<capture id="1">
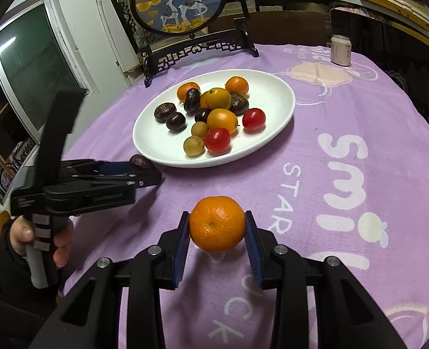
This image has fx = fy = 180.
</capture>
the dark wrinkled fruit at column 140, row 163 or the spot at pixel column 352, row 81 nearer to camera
dark wrinkled fruit at column 140, row 163
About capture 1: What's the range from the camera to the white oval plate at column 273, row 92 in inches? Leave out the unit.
10.3
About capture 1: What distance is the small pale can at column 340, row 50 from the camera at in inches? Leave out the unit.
11.9
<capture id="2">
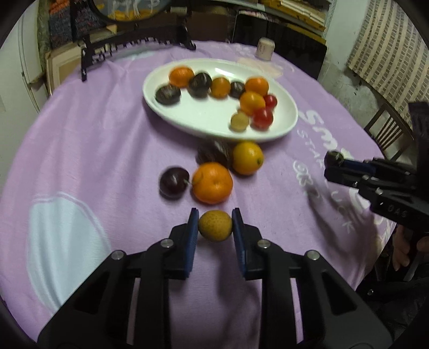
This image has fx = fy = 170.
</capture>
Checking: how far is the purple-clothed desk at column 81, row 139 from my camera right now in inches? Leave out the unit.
6.9
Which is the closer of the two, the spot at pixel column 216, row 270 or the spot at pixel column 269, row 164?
spot at pixel column 216, row 270
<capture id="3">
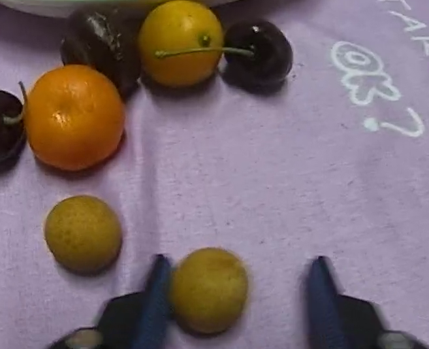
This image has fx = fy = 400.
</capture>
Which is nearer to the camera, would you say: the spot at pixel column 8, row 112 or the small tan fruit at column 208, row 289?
small tan fruit at column 208, row 289
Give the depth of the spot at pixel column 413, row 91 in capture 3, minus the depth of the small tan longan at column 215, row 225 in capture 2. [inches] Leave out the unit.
2.4
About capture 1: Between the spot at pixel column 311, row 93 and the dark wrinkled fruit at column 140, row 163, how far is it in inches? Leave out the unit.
12.2
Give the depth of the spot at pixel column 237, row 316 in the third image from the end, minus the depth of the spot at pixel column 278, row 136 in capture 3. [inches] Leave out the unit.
-1.9
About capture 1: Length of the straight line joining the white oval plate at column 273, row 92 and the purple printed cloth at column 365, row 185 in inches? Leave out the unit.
7.9
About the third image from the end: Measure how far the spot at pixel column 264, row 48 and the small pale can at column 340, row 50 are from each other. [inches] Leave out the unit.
11.3
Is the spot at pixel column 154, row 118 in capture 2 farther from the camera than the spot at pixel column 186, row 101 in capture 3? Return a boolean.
true
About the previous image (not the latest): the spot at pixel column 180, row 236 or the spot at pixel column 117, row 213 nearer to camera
spot at pixel column 180, row 236
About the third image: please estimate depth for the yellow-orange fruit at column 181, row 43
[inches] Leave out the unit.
5.7
